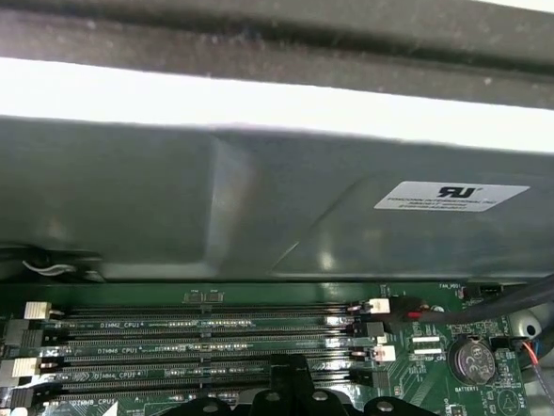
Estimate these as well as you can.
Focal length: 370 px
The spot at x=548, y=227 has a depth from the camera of 0.113 m.
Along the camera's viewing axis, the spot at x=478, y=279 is 0.197 m out.
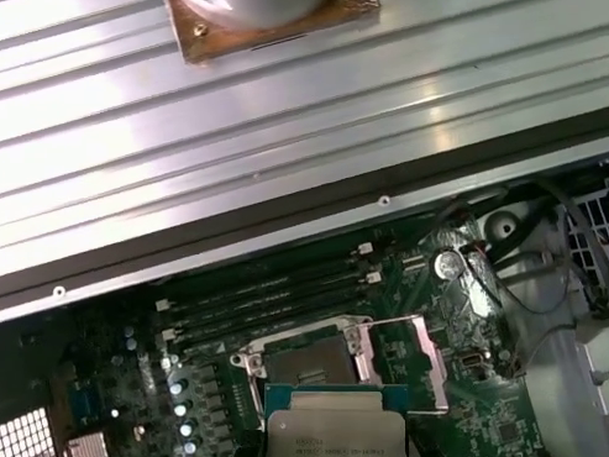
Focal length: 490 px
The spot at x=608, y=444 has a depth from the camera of 0.339 m.
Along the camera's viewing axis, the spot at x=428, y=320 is 0.340 m out.
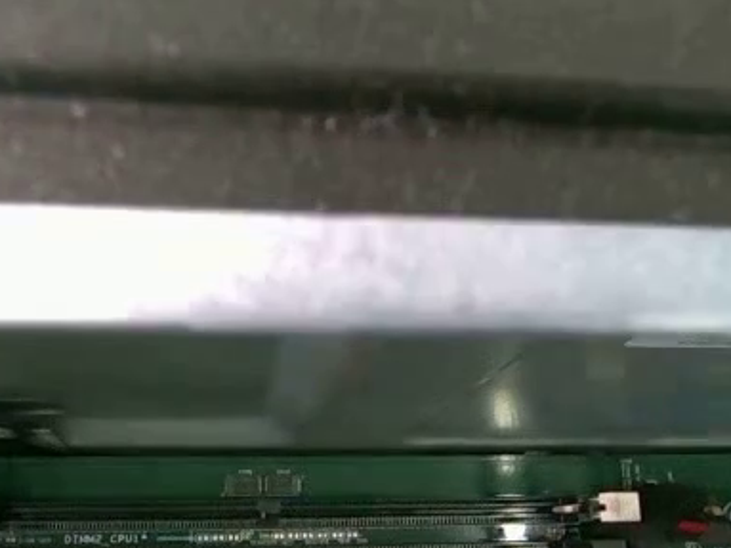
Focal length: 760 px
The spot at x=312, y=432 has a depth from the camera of 0.161 m.
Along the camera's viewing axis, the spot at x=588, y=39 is 0.036 m out.
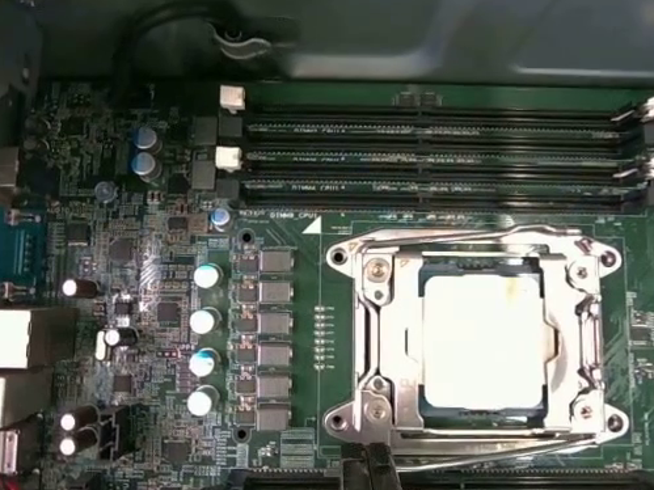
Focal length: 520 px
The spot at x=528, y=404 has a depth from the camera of 0.168 m.
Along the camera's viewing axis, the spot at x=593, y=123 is 0.182 m out.
